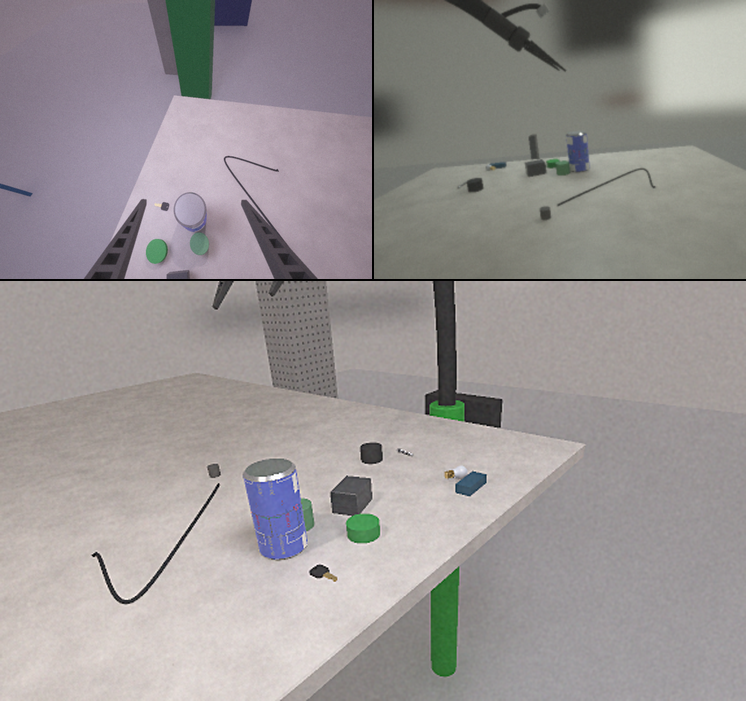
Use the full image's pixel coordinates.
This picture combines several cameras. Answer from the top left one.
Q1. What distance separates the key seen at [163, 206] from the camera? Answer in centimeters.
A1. about 44.2 centimeters

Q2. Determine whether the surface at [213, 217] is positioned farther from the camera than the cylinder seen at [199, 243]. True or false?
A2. true

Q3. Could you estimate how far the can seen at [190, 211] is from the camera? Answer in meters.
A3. about 0.317 meters

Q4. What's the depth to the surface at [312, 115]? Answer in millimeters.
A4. about 553 millimeters

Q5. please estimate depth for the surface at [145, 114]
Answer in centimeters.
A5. about 194.6 centimeters

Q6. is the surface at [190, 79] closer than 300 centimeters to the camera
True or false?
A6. true

